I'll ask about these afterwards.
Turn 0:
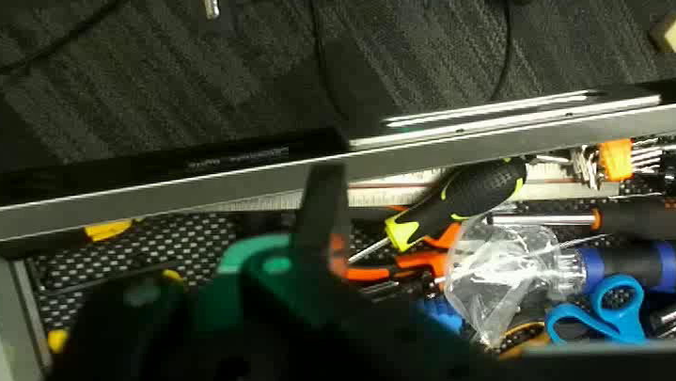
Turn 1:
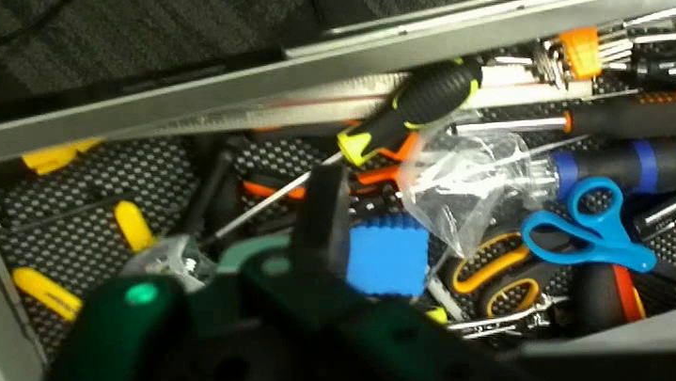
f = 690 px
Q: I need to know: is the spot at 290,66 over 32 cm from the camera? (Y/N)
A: Y
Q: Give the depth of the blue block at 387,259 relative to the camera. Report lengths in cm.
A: 45.9
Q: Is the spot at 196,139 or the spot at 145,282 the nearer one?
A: spot at 145,282
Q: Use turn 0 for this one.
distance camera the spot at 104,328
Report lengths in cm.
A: 10.4
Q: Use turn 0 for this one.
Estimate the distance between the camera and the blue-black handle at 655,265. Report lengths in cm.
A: 49.6
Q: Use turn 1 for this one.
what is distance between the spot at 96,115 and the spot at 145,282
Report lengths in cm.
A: 30.9
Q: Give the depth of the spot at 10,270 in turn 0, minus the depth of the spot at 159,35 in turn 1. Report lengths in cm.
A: -78.3
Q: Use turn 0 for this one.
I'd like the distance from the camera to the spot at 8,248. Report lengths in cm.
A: 42.0
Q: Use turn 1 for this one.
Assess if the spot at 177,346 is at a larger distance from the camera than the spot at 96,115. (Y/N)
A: N
